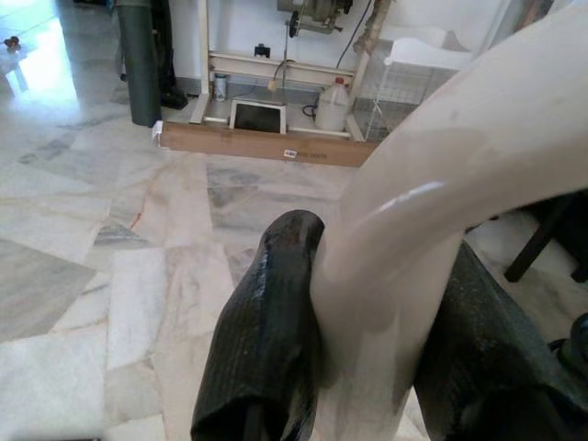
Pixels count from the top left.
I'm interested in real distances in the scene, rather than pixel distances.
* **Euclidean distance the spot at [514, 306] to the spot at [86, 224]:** 124.5cm
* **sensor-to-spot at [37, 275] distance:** 94.4cm
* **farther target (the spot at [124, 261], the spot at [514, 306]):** the spot at [124, 261]
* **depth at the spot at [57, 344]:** 82.1cm
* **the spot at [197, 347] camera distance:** 86.5cm
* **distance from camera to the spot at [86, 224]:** 111.1cm
